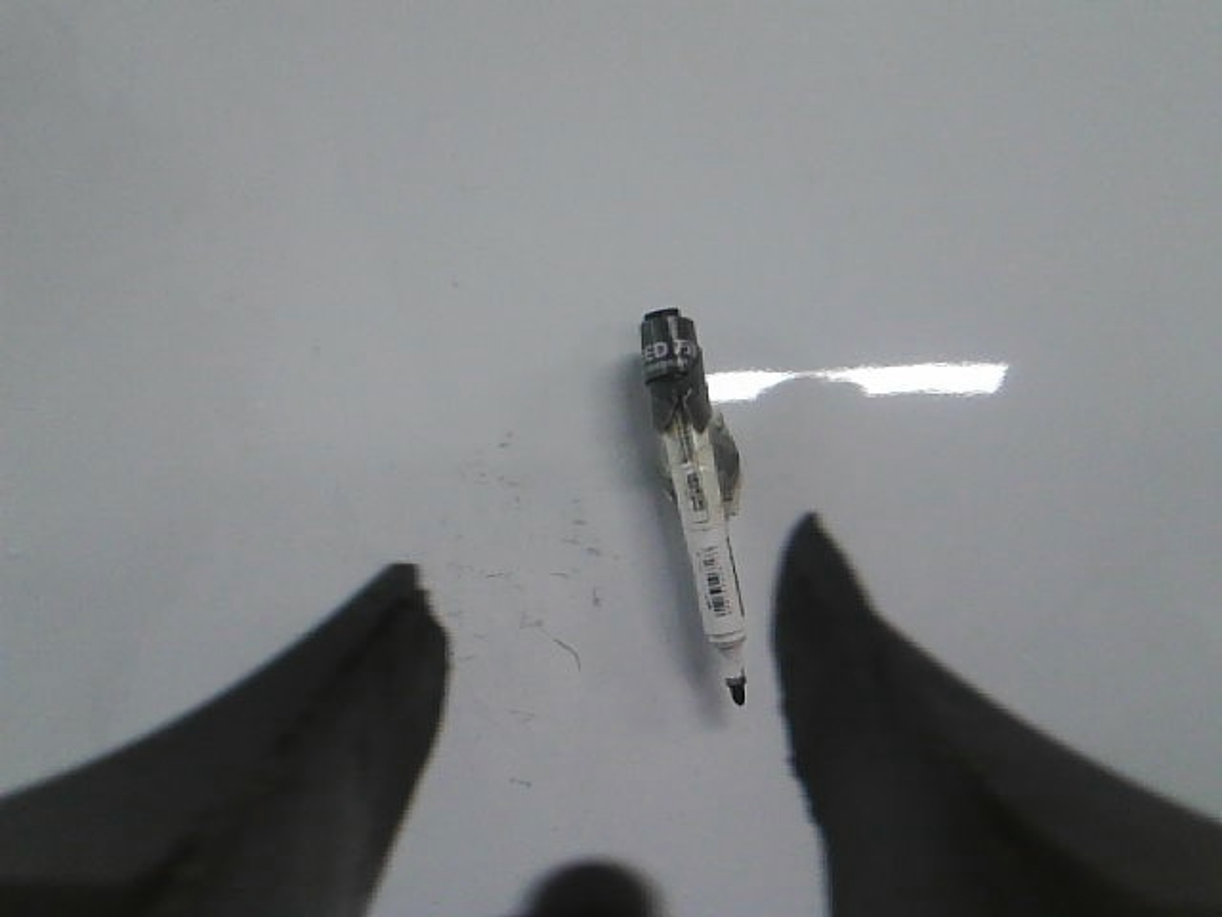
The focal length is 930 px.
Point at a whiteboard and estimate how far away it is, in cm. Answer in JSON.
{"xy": [289, 230], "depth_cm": 35.1}
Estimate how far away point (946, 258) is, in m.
0.346
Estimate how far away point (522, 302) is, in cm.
34.8
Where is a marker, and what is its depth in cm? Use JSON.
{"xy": [697, 501], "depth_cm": 31.9}
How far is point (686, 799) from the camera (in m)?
0.342
